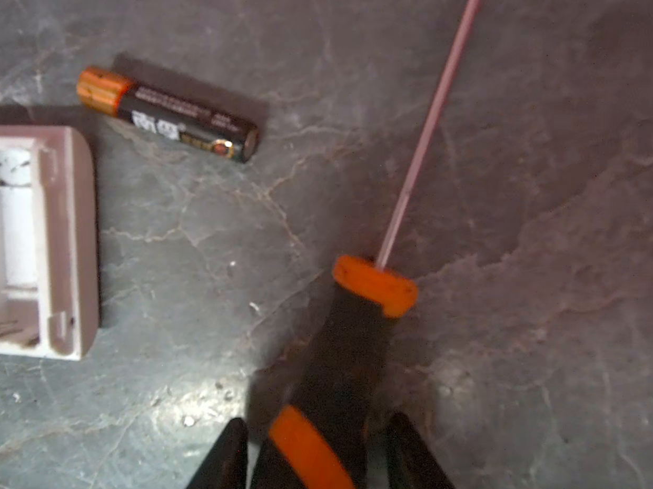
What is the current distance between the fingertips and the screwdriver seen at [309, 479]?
2 cm
